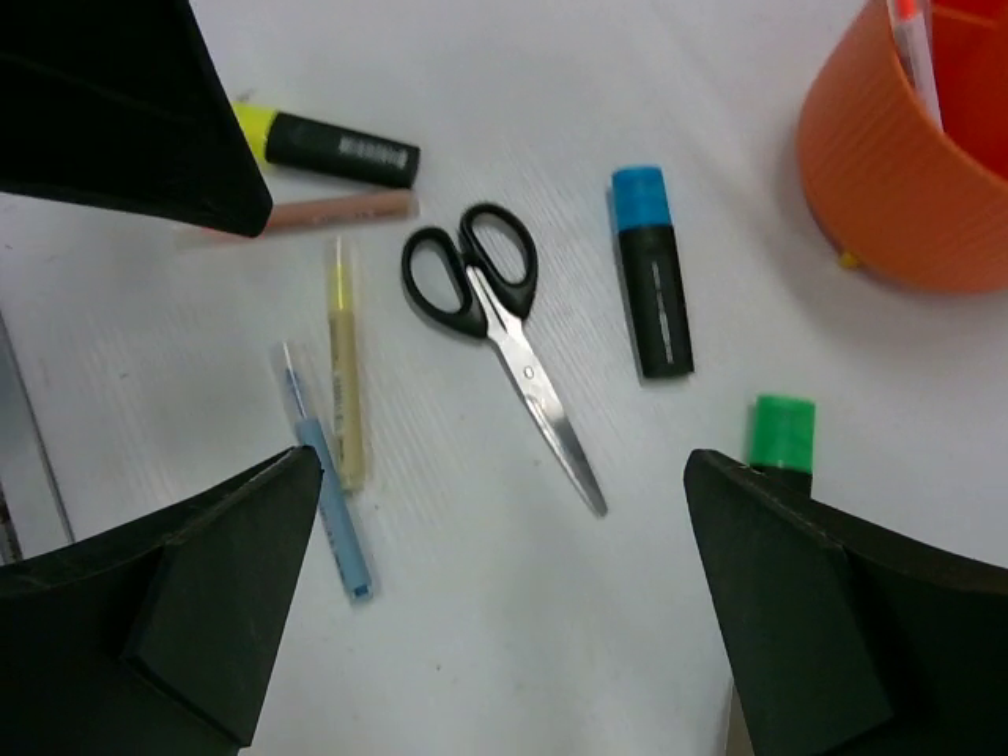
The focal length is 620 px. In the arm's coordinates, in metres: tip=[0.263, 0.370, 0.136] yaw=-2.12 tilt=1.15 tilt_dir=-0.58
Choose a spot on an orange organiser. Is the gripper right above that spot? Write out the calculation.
Orange organiser: at (907, 196)
Spot straight below the gripper: (486, 507)
Gap right in the image: about 0.167 m
Gap up in the image: about 0.116 m
Image right, in the arm's axes = (cos(yaw), sin(yaw)) = (cos(-2.12), sin(-2.12)) = (-0.522, -0.853)
Image up, in the arm's axes = (-sin(yaw), cos(yaw)) = (0.853, -0.522)
Move = gap right * image right + gap up * image up = 0.167 * (-0.522, -0.853) + 0.116 * (0.853, -0.522) = (0.012, -0.203) m
New position = tip + move = (0.263, 0.370) + (0.012, -0.203) = (0.275, 0.167) m
Length of the move = sqrt(0.012^2 + (-0.203)^2) = 0.203 m
Lined up (within 0.02 m)? 0.203 >= 0.02, so no
